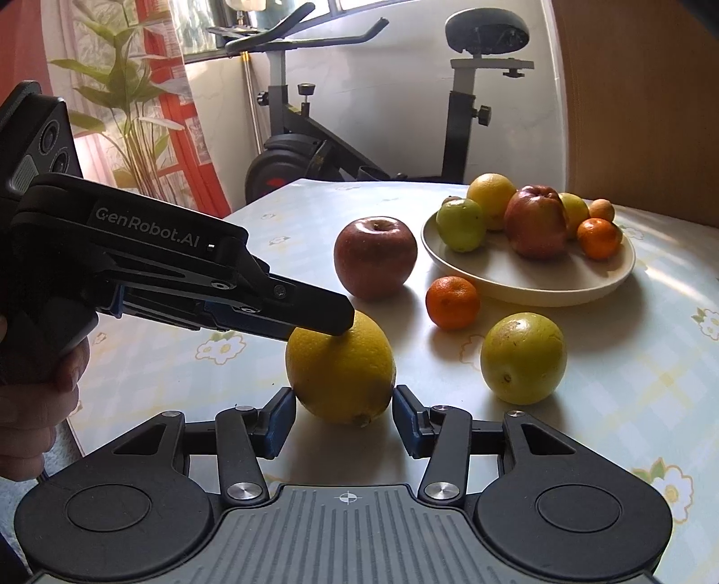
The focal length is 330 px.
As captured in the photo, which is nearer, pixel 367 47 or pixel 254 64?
pixel 367 47

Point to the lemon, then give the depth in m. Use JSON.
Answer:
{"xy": [341, 373], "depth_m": 0.124}

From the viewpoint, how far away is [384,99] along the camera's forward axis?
3.343ft

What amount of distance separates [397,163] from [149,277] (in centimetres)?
121.9

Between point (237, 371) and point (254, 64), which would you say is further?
point (254, 64)

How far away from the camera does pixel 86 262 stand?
0.089m

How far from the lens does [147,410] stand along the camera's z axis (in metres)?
0.211

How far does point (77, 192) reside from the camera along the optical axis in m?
0.068

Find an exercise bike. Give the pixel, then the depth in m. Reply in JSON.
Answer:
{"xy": [333, 143], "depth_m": 0.932}

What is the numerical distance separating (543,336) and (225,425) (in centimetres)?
13.9

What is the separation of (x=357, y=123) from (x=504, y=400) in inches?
49.08

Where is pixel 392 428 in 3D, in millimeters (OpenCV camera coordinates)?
(24, 60, 166)

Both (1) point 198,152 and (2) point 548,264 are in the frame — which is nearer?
(2) point 548,264

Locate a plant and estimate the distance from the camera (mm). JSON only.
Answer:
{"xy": [130, 112], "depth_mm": 592}

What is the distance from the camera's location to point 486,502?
0.051 m

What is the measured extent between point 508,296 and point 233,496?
0.668ft

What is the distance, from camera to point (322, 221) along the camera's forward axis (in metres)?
0.433

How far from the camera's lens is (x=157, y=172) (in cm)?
71.5

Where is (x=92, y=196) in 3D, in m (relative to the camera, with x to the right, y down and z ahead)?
(-0.072, -0.034, 0.071)

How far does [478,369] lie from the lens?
185mm
